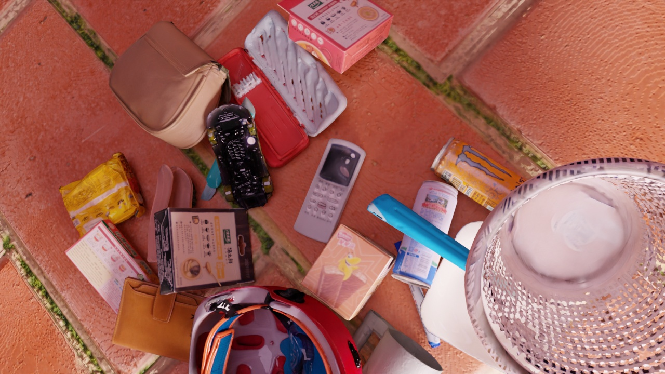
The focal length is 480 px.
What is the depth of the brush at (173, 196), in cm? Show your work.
Opposite edges: (175, 166), (155, 262)
Actual span across the line of sight ≈ 14.6 cm
Span in pixels = sqrt((175 - 155)^2 + (262 - 166)^2) = 98 px
Depth = focal length * actual span / span in pixels = 480 * 14.6 / 98 = 71.5 cm
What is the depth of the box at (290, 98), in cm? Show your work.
Opposite edges: (247, 34), (324, 129)
Actual span across the line of sight ≈ 18.3 cm
Span in pixels = sqrt((324 - 247)^2 + (129 - 34)^2) = 122 px
Depth = focal length * actual span / span in pixels = 480 * 18.3 / 122 = 72.0 cm
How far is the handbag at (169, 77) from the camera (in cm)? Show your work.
Opposite edges: (118, 58), (206, 133)
Actual span across the line of sight ≈ 17.4 cm
Span in pixels = sqrt((206 - 118)^2 + (133 - 58)^2) = 116 px
Depth = focal length * actual span / span in pixels = 480 * 17.4 / 116 = 72.0 cm
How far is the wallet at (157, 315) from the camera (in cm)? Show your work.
Opposite edges: (118, 310), (192, 327)
Actual span across the line of sight ≈ 10.9 cm
Span in pixels = sqrt((192 - 118)^2 + (327 - 310)^2) = 76 px
Depth = focal length * actual span / span in pixels = 480 * 10.9 / 76 = 68.8 cm
